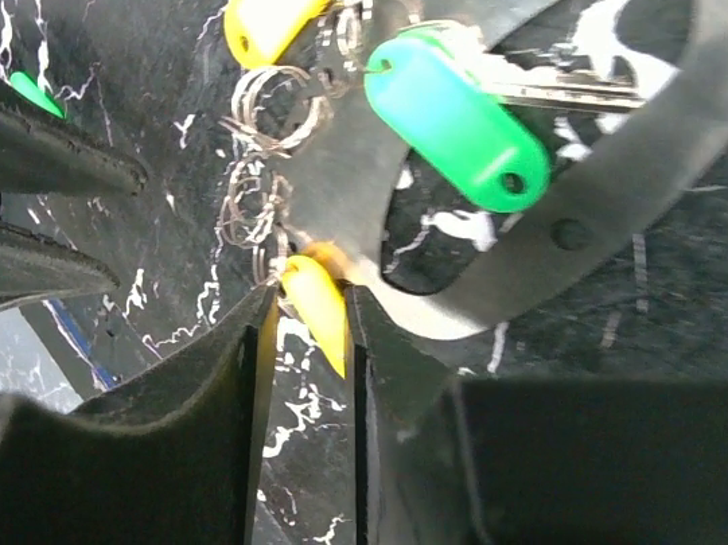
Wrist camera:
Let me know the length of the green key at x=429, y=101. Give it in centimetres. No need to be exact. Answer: 5 cm
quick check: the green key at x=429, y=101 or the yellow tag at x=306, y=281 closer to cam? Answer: the green key
